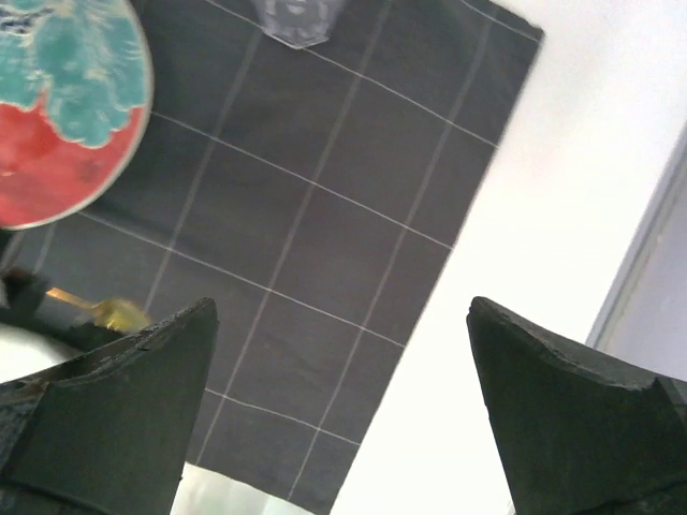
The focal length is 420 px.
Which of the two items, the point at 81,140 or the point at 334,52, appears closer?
the point at 81,140

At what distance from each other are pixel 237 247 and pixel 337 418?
17.3 centimetres

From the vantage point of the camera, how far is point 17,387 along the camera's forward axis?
74mm

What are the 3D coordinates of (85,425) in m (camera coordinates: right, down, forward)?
(-0.046, 0.030, 0.073)

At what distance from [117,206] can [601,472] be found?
349mm

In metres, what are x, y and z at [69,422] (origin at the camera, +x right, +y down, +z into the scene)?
(-0.046, 0.027, 0.069)

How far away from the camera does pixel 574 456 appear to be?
0.081 m

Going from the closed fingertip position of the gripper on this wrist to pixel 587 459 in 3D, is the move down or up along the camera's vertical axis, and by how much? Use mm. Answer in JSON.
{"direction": "down", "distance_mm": 21}

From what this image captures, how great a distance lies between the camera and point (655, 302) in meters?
0.408

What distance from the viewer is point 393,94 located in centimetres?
34.9

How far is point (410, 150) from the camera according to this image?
1.166 ft

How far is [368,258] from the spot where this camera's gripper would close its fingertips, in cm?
21.1

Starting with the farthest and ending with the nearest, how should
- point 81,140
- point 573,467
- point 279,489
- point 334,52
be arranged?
point 279,489 > point 334,52 > point 81,140 > point 573,467

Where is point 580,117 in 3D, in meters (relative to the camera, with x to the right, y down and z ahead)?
(0.211, -0.127, 0.376)

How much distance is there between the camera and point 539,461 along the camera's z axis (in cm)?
9.6

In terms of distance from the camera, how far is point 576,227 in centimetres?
38.4

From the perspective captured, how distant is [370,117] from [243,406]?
266 mm

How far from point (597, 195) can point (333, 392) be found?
0.300 m

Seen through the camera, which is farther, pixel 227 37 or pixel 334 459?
pixel 334 459

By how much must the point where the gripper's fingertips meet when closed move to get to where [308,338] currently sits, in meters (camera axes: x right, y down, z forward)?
(-0.031, 0.052, 0.209)

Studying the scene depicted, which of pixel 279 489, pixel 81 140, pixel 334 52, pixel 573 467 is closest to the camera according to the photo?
pixel 573 467

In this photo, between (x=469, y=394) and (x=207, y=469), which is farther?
(x=469, y=394)

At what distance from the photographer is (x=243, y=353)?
0.352 m

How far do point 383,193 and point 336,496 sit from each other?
0.894 feet

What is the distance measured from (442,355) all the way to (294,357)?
132 millimetres

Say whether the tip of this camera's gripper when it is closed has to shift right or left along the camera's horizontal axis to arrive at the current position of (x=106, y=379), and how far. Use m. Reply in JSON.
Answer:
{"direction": "left", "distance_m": 0.044}

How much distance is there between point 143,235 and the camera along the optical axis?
13.09 inches
